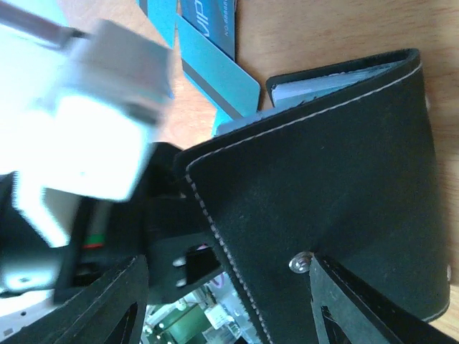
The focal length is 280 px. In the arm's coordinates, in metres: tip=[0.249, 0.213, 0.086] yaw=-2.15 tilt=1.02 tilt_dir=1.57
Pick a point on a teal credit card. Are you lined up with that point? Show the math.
Teal credit card: pixel (212, 17)
Going straight down, the gripper lands at: (370, 165)
Offset right in the picture: about -0.112 m
Offset up in the picture: about 0.021 m
Picture right, in the arm's axes = (cos(yaw), sin(yaw)) = (cos(-2.15), sin(-2.15)) = (-0.547, -0.837)
Picture up, in the arm's axes = (-sin(yaw), cos(yaw)) = (0.837, -0.547)
Move = offset right * picture right + offset up * picture up = -0.112 * (-0.547, -0.837) + 0.021 * (0.837, -0.547) = (0.079, 0.082) m
Target = tip + move = (0.249, 0.213) + (0.079, 0.082) = (0.328, 0.295) m
Length of the move = sqrt(0.079^2 + 0.082^2) = 0.114 m
Lined up (within 0.02 m)? 0.114 >= 0.02, so no
